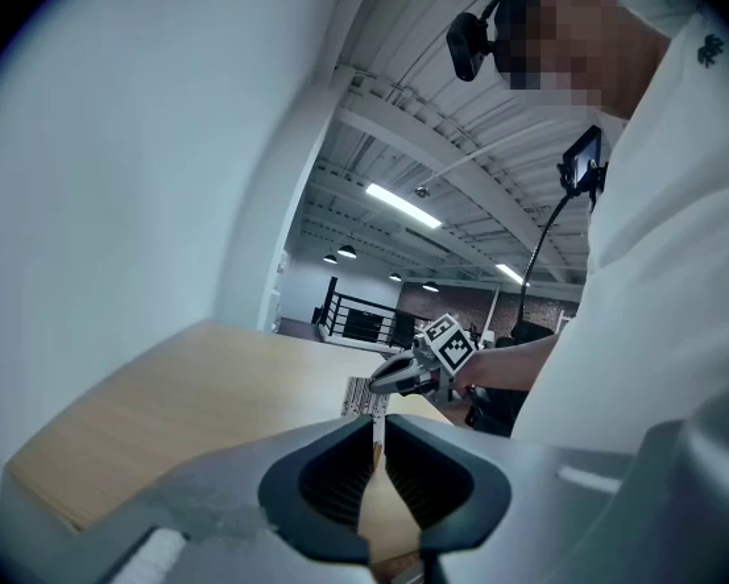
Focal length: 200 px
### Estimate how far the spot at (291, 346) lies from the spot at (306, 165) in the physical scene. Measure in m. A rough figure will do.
approximately 1.2 m

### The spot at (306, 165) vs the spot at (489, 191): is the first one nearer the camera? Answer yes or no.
yes

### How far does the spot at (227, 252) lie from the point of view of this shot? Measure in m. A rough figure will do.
approximately 1.0 m

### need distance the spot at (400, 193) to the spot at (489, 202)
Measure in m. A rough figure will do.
approximately 1.5 m

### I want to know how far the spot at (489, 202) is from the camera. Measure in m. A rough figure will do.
approximately 2.1 m

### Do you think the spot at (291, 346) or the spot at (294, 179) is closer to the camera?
the spot at (291, 346)

